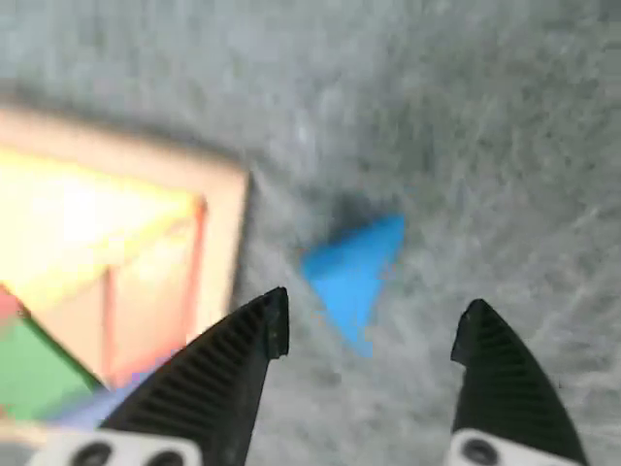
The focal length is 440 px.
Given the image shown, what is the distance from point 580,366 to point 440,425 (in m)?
0.055

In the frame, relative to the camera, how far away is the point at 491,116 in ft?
0.404

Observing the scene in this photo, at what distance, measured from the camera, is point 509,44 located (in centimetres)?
11.6

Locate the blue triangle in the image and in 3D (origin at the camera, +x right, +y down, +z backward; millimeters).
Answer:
[351,271], at (10, 12, -137)

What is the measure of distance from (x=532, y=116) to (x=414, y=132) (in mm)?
33

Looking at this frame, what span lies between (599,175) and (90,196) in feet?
0.491

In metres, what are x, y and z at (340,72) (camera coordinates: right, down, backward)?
(0.005, -0.044, -0.119)

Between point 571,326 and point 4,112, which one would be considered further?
point 571,326

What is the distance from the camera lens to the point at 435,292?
14.7cm

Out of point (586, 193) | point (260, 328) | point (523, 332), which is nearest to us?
point (260, 328)

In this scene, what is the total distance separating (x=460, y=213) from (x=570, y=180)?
33 millimetres

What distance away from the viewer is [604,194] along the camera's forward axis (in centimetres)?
13.2

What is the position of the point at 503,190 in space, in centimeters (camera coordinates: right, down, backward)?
(5.5, -1.3, -13.2)

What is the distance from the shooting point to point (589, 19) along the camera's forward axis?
0.371 ft

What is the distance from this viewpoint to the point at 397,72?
0.390 ft

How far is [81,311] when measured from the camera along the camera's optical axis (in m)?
0.143

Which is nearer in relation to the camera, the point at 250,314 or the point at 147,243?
the point at 250,314

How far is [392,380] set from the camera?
16.2cm
